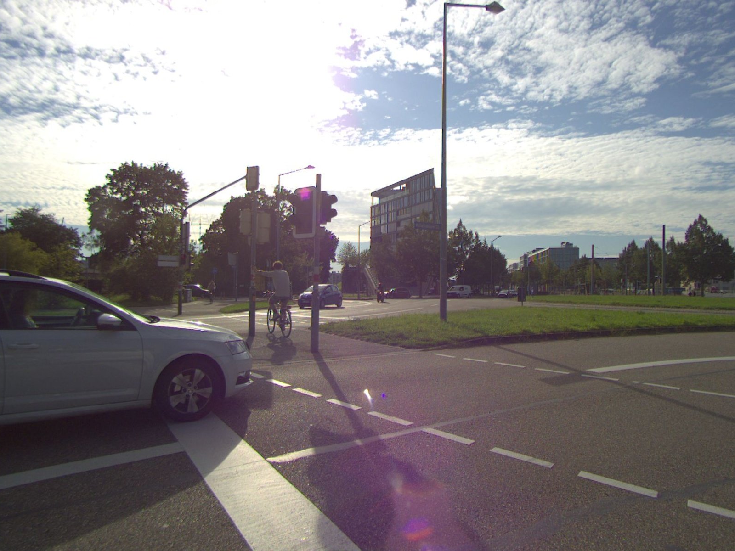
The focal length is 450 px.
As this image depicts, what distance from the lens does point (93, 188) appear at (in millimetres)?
65538

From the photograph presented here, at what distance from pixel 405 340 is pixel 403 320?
108 inches

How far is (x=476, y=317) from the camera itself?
13.6 m

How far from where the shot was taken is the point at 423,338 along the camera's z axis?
10.2m

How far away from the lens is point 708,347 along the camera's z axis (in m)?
10.1

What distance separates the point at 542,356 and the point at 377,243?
58.0 m

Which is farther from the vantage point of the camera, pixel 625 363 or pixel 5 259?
pixel 5 259

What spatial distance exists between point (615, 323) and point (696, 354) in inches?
162

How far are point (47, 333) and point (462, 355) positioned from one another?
6699 mm

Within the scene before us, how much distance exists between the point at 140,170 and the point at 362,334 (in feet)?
227

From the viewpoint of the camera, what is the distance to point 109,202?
214ft

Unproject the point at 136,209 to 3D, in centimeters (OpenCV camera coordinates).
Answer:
(-3369, -929, 6415)

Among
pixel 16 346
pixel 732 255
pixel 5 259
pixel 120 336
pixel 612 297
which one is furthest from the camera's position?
pixel 732 255

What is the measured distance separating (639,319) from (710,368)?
21.9 feet

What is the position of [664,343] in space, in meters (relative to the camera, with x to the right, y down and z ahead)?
(6.72, 1.49, 10.65)

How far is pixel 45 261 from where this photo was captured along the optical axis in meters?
24.7

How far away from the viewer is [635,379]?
6.83 meters

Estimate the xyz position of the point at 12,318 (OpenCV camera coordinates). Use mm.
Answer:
(-2841, 330, 3465)

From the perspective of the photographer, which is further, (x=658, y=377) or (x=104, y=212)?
(x=104, y=212)

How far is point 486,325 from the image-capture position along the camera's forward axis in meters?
11.6

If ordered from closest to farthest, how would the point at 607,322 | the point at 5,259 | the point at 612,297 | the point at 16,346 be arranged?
the point at 16,346 < the point at 607,322 < the point at 612,297 < the point at 5,259

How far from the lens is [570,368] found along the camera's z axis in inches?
295

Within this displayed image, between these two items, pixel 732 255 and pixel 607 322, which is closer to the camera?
pixel 607 322
